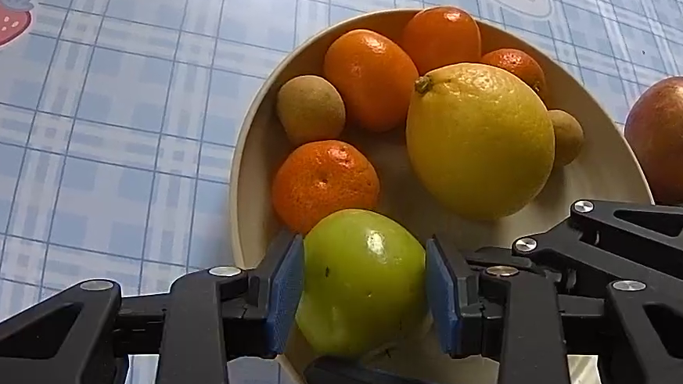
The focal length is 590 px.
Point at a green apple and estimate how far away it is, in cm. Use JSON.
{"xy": [363, 281], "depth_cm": 14.2}
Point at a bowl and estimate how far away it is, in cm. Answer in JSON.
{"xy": [248, 171], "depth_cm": 19.9}
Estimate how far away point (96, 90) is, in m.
0.215
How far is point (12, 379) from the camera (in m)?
0.062
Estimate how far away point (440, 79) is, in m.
0.211
